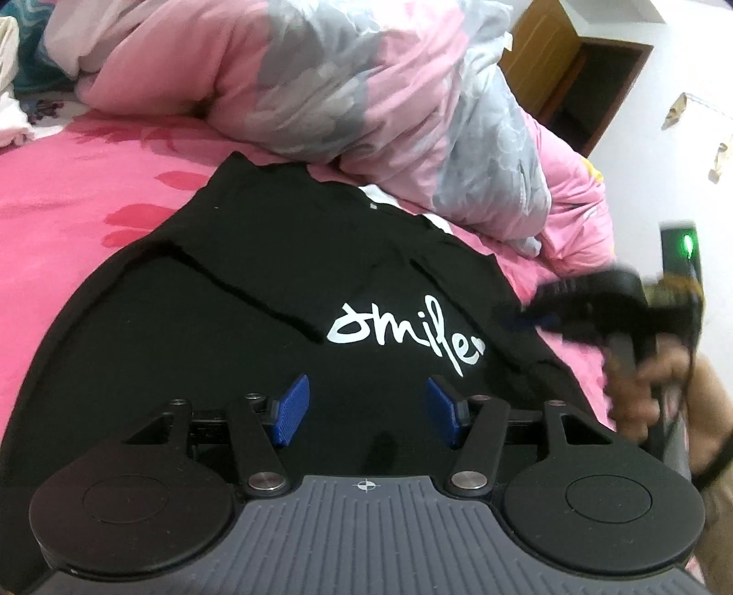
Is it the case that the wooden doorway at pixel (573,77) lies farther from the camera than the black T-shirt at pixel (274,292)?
yes
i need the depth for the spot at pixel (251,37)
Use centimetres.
24.0
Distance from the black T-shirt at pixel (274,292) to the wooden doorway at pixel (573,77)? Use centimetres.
300.8
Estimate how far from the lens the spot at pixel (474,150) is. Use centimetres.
46.9
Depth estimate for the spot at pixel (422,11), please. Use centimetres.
33.5
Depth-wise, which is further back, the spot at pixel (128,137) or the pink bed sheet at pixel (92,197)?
spot at pixel (128,137)
